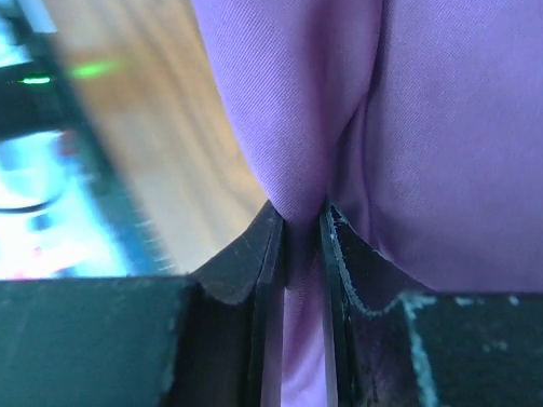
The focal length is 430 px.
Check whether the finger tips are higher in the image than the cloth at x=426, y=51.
no
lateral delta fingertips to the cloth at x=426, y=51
right by 3.1 centimetres
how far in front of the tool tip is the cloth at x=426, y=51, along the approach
around 0.6 centimetres
